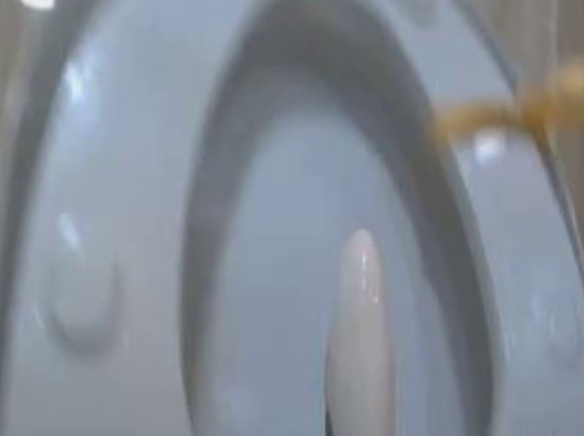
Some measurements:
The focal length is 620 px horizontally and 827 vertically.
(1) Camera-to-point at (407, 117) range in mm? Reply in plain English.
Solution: That's 471 mm.
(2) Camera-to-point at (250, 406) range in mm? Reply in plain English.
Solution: That's 395 mm.
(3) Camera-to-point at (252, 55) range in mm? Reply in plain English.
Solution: That's 422 mm.
